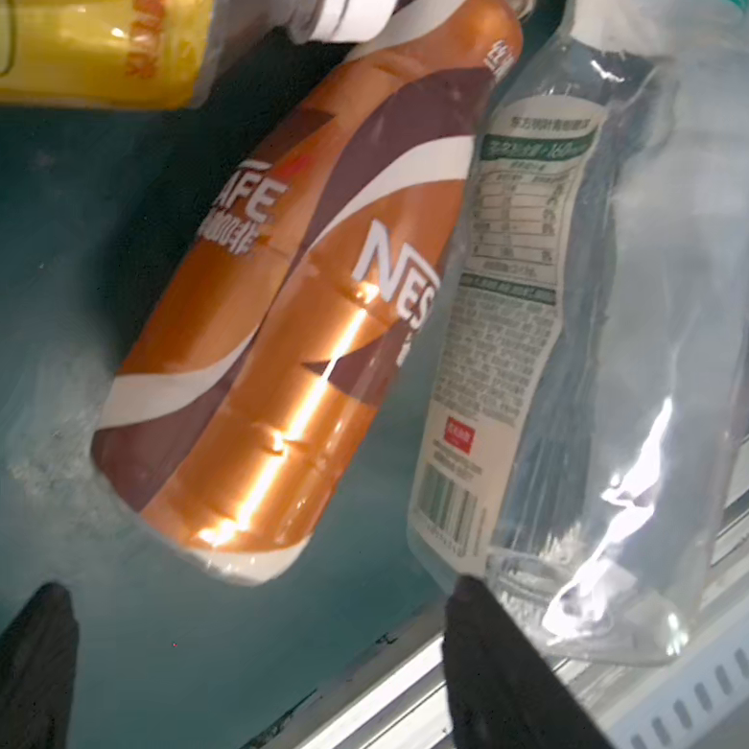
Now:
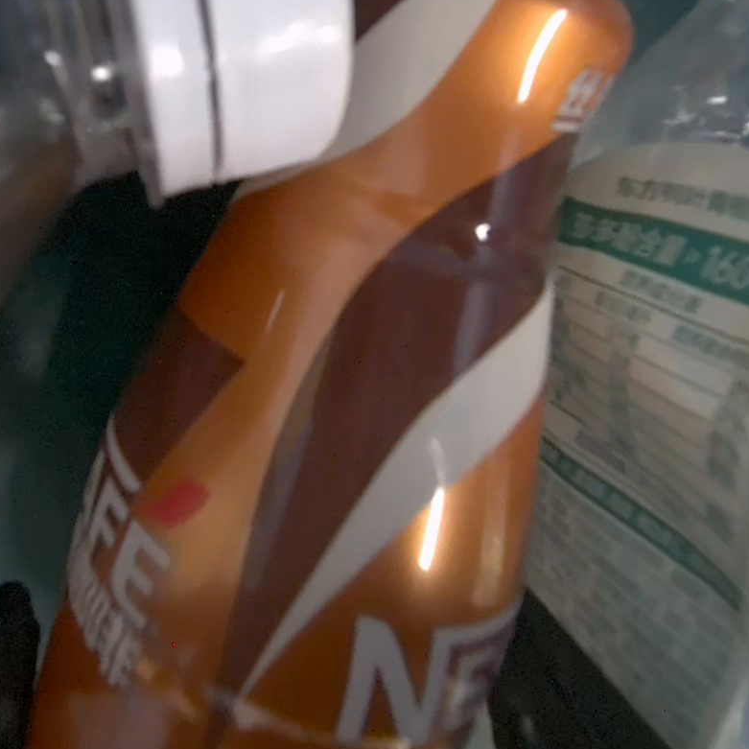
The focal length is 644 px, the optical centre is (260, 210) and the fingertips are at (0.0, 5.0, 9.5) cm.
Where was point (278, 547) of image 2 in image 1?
[341, 184]
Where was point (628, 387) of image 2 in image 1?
[510, 213]
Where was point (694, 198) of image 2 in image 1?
[547, 124]
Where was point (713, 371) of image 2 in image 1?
[547, 187]
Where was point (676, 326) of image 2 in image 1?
[533, 177]
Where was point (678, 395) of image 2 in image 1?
[531, 202]
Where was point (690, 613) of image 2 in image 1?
[534, 320]
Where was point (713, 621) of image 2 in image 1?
[544, 318]
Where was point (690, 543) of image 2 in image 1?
[535, 286]
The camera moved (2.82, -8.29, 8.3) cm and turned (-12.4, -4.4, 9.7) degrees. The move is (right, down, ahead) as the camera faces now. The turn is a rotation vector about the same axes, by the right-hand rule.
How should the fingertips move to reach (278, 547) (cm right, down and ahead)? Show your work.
Match in image 1: (341, 184)
Lens distortion: small
Corrected for the turn = (341, 184) rotated by (12.4, 4.4, -9.7) degrees = (378, 22)
Shift in y = 22 - 547 = -525 px
Pixels from centre = 22 - 210 = -188 px
Depth = (focal length · move down - pixels from centre · move ahead) / shift = (644 · (-8.29) - (-188) · 8.3) / (-525) = (-5338.76 - (-1560.4)) / (-525) = -3778.36 / (-525) = 7.2 cm
Right of the camera ≈ 0.2 cm
Down from the camera ≈ 3.5 cm
From the fingertips = (right, down, depth) - fingertips = (0.2, 3.5, 7.2) - (0.0, 5.0, 9.5) = (0.2, -1.5, -2.3) cm
Is that point where the fingertips would close? no
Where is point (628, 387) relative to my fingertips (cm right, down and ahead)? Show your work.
Match in image 1: (510, 213)
Lens distortion: small
Corrected for the turn = (510, 213) rotated by (12.4, 4.4, -9.7) degrees = (562, 20)
Shift in y = 20 - 387 = -367 px
Pixels from centre = 20 - 210 = -190 px
Depth = (focal length · move down - pixels from centre · move ahead) / shift = (644 · (-8.29) - (-190) · 8.3) / (-367) = (-5338.76 - (-1577)) / (-367) = -3761.76 / (-367) = 10.3 cm
Right of the camera ≈ 5.9 cm
Down from the camera ≈ 2.6 cm
From the fingertips = (right, down, depth) - fingertips = (5.9, 2.6, 10.3) - (0.0, 5.0, 9.5) = (5.9, -2.4, 0.8) cm
Is that point where the fingertips would close? no
